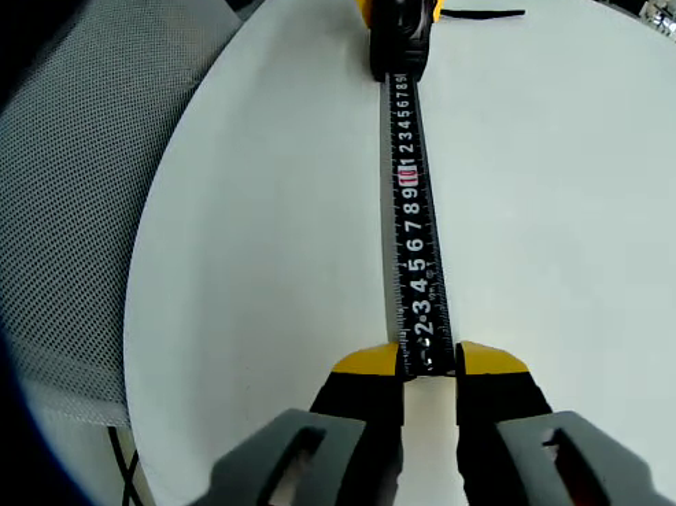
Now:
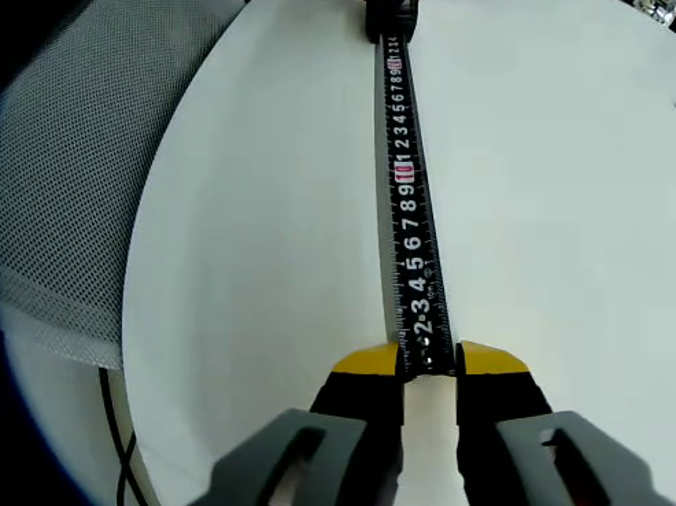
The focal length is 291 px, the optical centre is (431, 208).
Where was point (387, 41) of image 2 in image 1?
[394, 78]
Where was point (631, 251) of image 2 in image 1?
[649, 312]
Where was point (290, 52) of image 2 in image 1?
[288, 84]
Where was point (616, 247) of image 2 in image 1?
[634, 310]
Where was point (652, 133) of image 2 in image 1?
[672, 173]
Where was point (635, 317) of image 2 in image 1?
[647, 378]
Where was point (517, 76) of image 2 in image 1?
[537, 115]
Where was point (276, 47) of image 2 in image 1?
[273, 77]
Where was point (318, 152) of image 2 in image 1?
[320, 214]
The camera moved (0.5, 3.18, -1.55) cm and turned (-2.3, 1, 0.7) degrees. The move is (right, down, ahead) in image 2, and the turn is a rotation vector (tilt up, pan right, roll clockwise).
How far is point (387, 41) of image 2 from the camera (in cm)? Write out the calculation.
In image 1: (394, 78)
Lens distortion: too large to triangulate
Estimated depth ≈ 20.7 cm
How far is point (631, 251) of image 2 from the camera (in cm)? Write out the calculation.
In image 1: (649, 312)
Lens distortion: too large to triangulate
Estimated depth ≈ 16.6 cm
